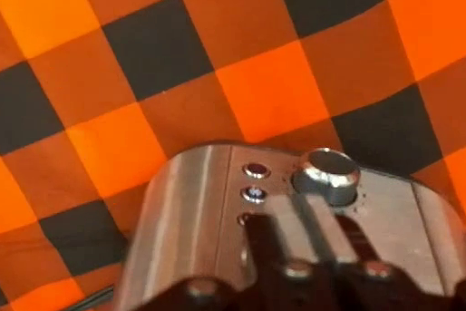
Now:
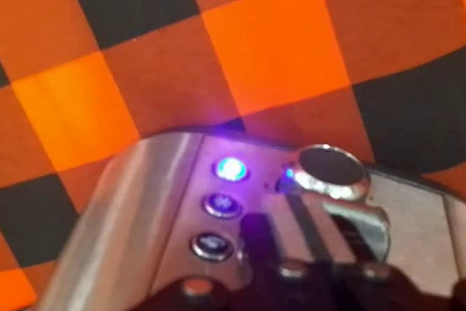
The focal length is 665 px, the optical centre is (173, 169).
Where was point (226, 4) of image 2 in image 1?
[233, 64]
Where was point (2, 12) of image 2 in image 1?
[59, 76]
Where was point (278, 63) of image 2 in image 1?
[274, 104]
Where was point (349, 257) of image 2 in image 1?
on the gripper
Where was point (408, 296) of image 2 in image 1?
on the gripper
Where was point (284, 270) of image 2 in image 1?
on the gripper
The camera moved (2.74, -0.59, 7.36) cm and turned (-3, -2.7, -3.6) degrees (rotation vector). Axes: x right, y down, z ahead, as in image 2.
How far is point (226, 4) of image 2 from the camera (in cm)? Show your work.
Match in image 1: (233, 64)
Lens distortion: small
Without the rotation = (233, 64) rotated by (3, 2.7, 3.6) degrees = (273, 32)
Disparity in x = 273 - 226 = 47 px
Pixels from centre = 273 - 173 = 100 px
Depth = (focal length · move right - pixels from centre · move ahead) / disparity = (665 · 2.74 - 100 · 7.36) / 47 = (1822.1 - 736) / 47 = 1086.1 / 47 = 23.1 cm
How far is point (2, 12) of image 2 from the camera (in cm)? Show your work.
Match in image 1: (59, 76)
Lens distortion: small
Without the rotation = (59, 76) rotated by (3, 2.7, 3.6) degrees = (97, 35)
Disparity in x = 97 - 2 = 95 px
Pixels from centre = 97 - 173 = -76 px
Depth = (focal length · move right - pixels from centre · move ahead) / disparity = (665 · 2.74 - (-76) · 7.36) / 95 = (1822.1 - (-559.36)) / 95 = 2381.46 / 95 = 25.1 cm
